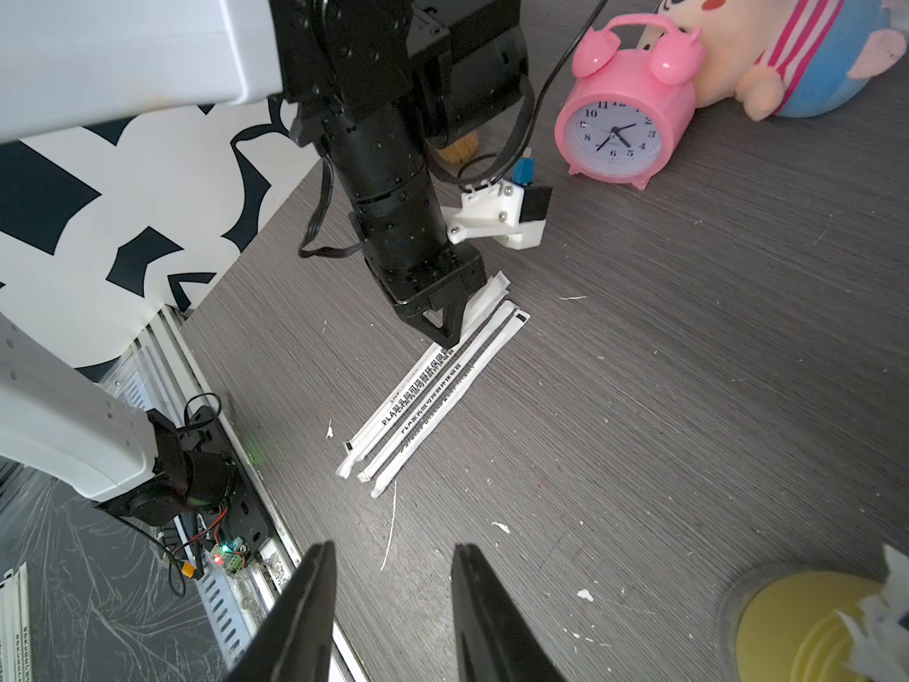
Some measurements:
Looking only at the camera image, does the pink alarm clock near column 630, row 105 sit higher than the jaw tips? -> yes
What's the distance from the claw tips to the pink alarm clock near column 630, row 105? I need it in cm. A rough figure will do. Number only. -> 37
